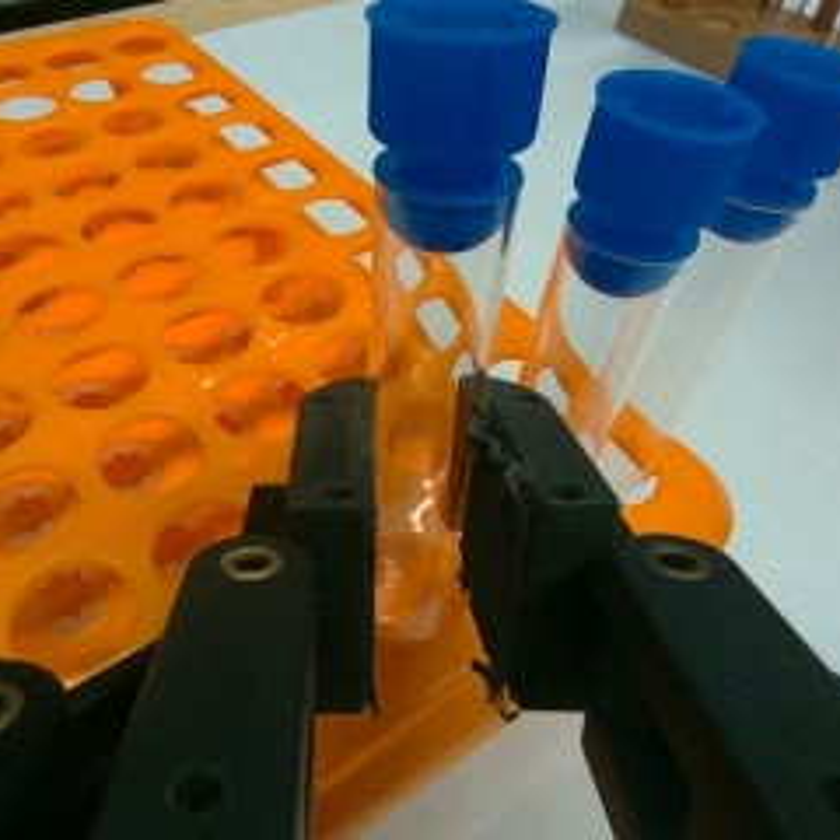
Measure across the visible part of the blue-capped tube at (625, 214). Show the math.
True span ~ 3.6 cm
Edge pixels: (539, 389), (693, 79)
Apparent span = sqrt((693 - 539)**2 + (389 - 79)**2) = 346 px
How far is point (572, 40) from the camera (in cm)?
37.8
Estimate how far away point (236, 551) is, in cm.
7.3
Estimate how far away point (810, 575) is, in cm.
17.9
